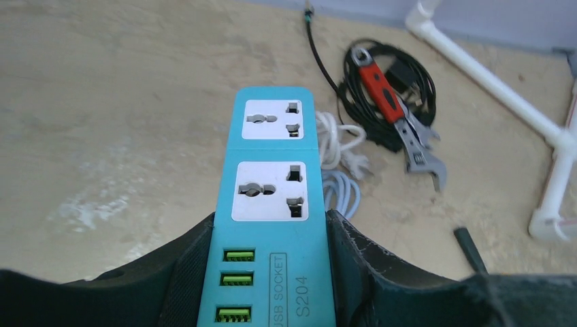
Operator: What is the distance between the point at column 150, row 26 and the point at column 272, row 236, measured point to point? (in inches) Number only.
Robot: 16.7
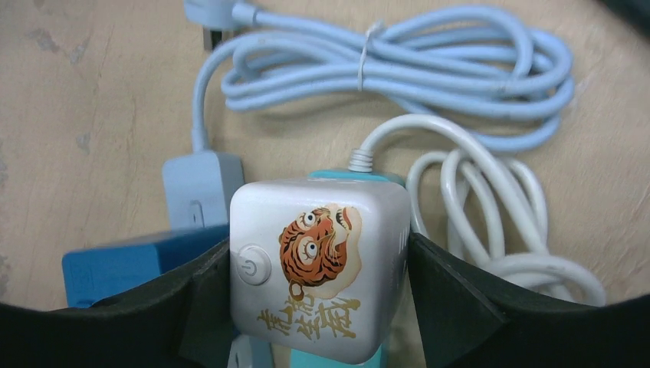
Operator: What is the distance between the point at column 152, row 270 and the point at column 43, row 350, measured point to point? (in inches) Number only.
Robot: 3.8
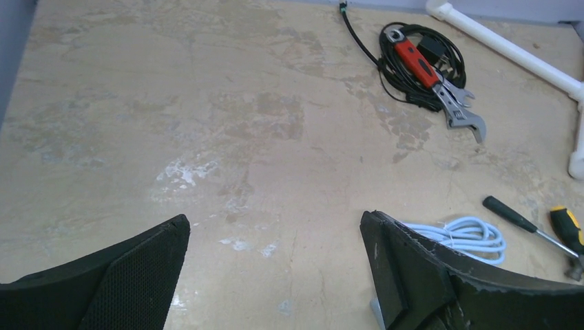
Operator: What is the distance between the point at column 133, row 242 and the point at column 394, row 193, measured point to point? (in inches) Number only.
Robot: 15.5
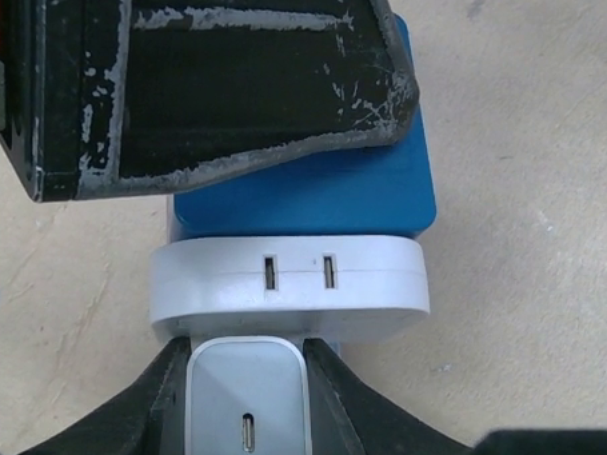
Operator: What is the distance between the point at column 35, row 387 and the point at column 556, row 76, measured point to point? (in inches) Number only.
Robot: 9.0
